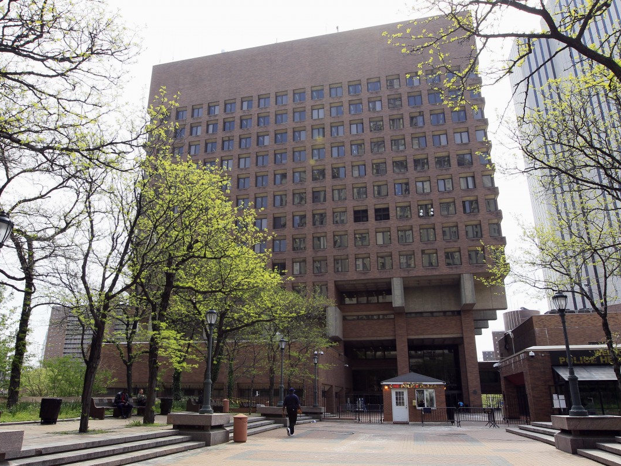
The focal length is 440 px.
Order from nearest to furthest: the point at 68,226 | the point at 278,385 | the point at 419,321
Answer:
the point at 68,226 < the point at 278,385 < the point at 419,321

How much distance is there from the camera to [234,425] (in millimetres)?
15874

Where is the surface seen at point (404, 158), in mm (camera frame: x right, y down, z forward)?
(11378, -9098, 54115)

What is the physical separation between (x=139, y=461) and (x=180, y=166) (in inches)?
472

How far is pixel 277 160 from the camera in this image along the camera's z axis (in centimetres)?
5820

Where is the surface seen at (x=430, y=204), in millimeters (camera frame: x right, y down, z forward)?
(13996, -3357, 51805)

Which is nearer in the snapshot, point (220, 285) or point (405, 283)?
point (220, 285)

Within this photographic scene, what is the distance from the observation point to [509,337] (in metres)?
51.5

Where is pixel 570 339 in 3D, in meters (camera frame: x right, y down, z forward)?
(22.68, 9.26, 39.01)

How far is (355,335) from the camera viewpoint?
52.5m

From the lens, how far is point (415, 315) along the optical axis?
52475 mm

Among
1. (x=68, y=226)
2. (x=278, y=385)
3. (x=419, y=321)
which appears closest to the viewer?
(x=68, y=226)

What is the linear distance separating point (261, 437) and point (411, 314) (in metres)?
37.5

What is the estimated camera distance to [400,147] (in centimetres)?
5486

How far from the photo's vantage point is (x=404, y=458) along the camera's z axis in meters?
12.0

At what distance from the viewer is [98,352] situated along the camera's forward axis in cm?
1468

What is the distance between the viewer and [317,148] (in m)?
57.5

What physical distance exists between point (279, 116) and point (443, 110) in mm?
21368

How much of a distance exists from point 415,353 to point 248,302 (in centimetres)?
3974

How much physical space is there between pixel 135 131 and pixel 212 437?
35.2ft

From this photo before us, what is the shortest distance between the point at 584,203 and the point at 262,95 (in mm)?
49967

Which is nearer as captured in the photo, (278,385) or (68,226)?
(68,226)

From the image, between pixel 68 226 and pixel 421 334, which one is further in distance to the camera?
pixel 421 334
